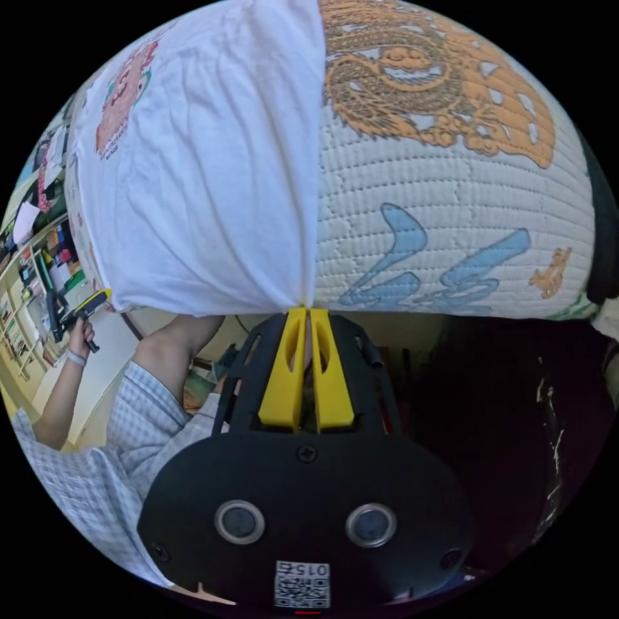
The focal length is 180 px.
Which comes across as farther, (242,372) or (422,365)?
(422,365)

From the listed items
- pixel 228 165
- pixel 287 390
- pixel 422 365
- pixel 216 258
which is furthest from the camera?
pixel 422 365

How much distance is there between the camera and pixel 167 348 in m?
0.36

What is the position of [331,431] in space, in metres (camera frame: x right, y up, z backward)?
(0.007, -0.043, -0.058)

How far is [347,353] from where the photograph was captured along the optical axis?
8.4cm

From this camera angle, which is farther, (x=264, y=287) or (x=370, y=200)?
(x=264, y=287)

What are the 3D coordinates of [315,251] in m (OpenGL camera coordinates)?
(0.003, 0.041, -0.119)

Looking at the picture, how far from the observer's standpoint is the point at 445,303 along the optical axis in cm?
12.7

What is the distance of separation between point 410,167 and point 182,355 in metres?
0.52

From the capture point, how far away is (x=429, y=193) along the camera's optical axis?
0.240 feet

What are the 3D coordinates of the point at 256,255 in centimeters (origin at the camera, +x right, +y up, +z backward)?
(-4.3, 4.4, -13.2)

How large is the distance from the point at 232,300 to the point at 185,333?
0.33 meters

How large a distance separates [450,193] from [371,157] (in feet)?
0.16

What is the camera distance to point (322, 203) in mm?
96

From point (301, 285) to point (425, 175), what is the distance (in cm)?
11.5

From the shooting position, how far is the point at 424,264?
101 mm

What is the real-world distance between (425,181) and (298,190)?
73 millimetres

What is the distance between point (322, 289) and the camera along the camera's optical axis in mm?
146

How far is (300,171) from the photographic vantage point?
0.285 feet

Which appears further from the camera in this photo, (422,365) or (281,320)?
(422,365)

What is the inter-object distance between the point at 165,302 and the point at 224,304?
0.12 metres

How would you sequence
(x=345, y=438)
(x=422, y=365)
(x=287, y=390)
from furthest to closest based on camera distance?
(x=422, y=365) > (x=287, y=390) > (x=345, y=438)

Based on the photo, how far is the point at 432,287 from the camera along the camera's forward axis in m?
0.11
